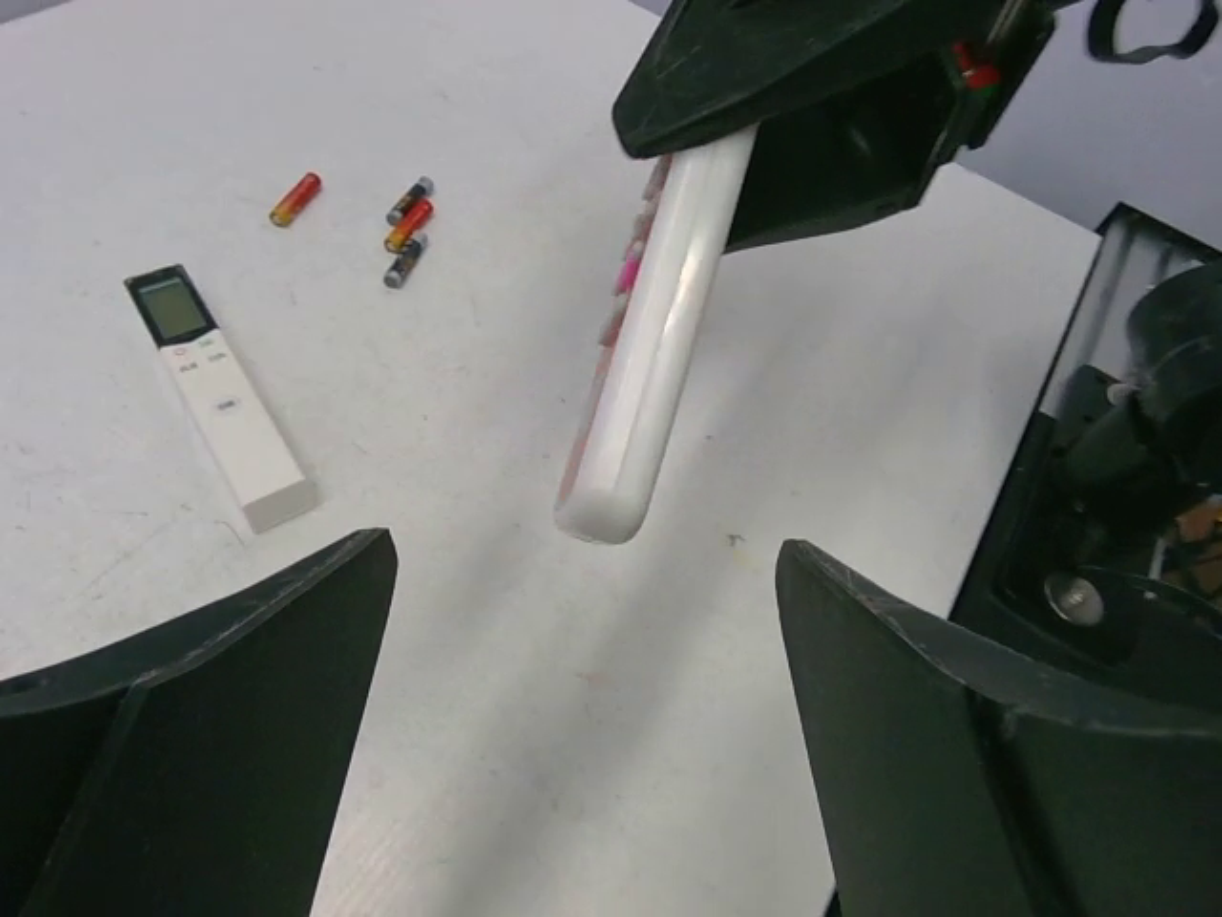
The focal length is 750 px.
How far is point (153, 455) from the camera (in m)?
0.343
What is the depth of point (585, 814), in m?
0.289
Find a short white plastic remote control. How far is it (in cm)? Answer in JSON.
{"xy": [270, 486], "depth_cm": 31.7}
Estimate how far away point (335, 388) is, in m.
0.379
